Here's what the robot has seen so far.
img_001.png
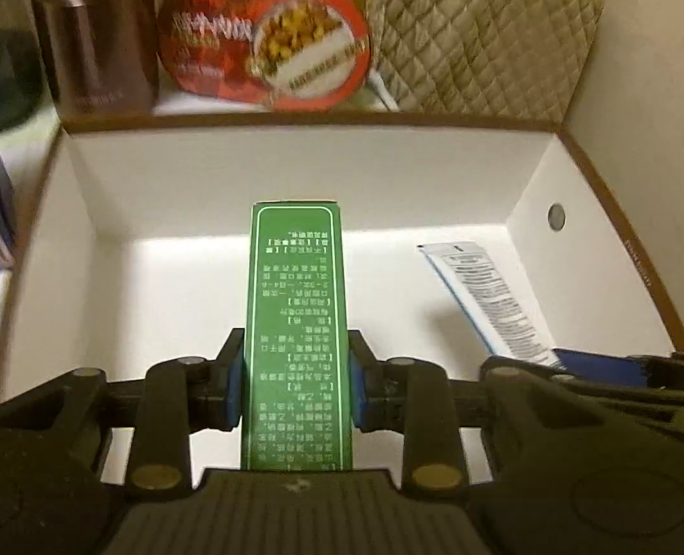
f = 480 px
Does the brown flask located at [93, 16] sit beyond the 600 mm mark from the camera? No.
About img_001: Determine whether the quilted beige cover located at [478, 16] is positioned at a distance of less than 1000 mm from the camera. Yes.
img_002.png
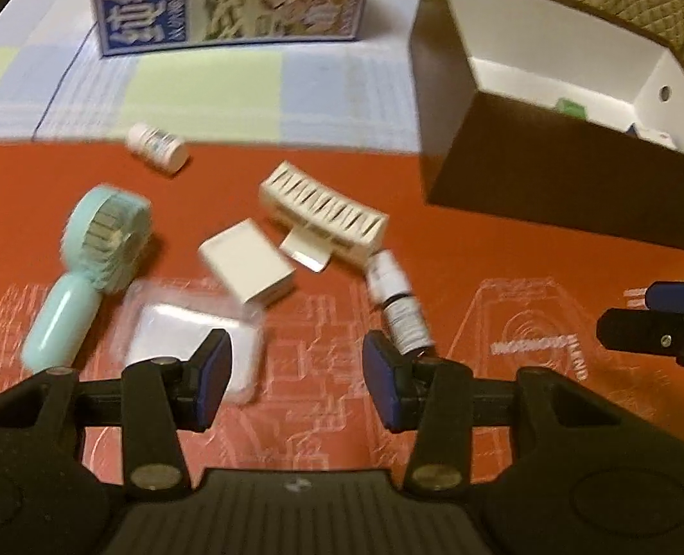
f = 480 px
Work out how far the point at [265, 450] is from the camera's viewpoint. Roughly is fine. Somewhere near 264 mm.
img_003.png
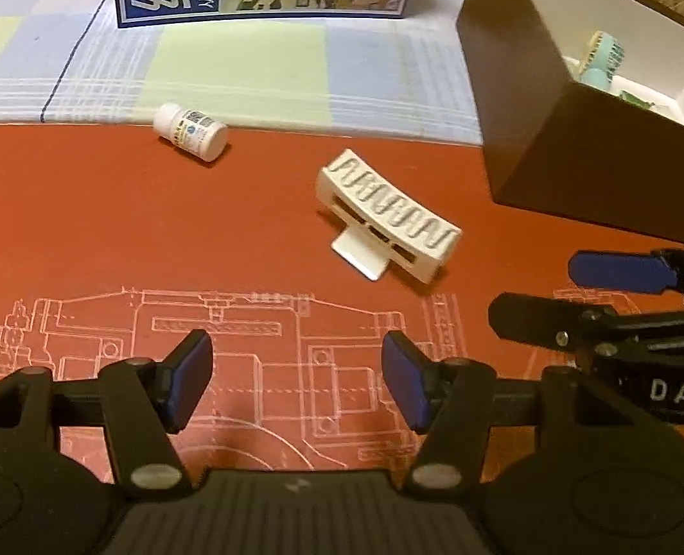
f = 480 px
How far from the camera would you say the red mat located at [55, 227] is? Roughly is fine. It's roughly 256 mm from the lens.
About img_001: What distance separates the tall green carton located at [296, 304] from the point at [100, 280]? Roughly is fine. 226 mm or so.
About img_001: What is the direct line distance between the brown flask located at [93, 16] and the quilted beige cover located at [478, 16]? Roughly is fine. About 439 mm.
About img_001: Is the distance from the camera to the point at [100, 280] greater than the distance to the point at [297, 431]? Yes.
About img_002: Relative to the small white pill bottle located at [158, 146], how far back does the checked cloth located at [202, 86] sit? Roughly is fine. Close to 72 mm.
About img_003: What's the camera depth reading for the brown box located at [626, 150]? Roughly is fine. 275 mm or so.
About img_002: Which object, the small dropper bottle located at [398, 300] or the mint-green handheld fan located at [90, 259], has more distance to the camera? The small dropper bottle is further.
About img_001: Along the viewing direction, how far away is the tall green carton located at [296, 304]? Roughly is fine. Its depth is about 139 mm.
